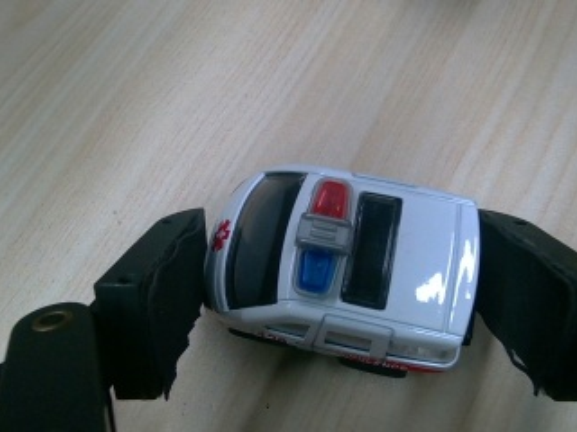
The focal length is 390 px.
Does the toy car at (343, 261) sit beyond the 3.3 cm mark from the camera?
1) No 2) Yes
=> 2) Yes
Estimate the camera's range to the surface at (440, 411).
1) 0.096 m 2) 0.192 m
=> 1) 0.096 m
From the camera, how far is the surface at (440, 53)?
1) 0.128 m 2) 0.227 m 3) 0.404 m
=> 1) 0.128 m
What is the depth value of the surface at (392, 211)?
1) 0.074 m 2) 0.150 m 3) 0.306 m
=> 1) 0.074 m
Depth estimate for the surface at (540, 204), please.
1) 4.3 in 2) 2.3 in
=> 1) 4.3 in
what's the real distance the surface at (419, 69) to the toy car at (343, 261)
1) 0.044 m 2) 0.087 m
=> 2) 0.087 m
